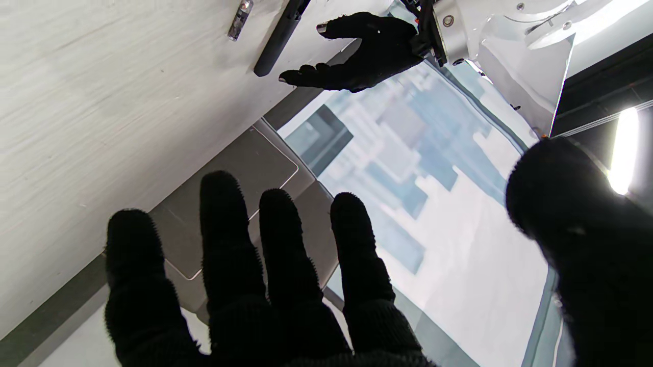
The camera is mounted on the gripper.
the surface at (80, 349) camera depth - 45cm
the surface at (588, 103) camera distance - 350cm
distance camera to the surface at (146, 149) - 33cm
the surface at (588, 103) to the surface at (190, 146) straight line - 483cm
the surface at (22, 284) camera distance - 33cm
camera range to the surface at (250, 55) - 36cm
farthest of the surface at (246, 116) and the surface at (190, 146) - the surface at (246, 116)
